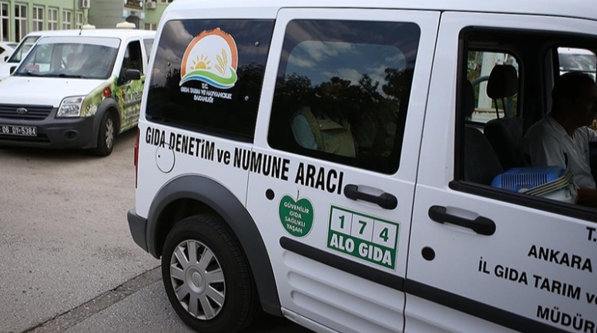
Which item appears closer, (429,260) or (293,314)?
(429,260)

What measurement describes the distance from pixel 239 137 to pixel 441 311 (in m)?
1.40

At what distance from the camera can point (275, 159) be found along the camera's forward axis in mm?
3030

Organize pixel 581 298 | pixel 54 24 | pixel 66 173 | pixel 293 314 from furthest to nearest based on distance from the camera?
pixel 54 24
pixel 66 173
pixel 293 314
pixel 581 298

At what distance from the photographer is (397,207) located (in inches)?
100

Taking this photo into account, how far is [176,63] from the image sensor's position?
3.60 metres

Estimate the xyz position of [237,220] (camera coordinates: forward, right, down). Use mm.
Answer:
(3215, -328, 291)

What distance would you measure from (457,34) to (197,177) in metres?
1.71

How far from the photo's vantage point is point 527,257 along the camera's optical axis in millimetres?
2209

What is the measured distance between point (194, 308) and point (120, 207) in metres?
3.16

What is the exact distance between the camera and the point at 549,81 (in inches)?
158

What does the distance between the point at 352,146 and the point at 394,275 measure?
2.06ft

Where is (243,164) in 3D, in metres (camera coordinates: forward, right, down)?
(3.19, -0.29, -0.01)

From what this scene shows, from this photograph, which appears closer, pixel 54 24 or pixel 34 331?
pixel 34 331

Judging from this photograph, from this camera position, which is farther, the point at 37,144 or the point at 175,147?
the point at 37,144

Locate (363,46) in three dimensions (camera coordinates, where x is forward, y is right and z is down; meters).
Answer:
(2.73, 0.30, -0.55)

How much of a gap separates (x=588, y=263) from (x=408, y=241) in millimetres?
712

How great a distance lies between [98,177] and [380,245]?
233 inches

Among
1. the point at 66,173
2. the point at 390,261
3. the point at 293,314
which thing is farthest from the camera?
the point at 66,173

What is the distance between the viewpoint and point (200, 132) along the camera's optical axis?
11.3 feet

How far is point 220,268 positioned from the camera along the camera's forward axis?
3395 mm

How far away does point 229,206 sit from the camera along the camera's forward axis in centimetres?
325

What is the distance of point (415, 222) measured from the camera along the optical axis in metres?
2.50
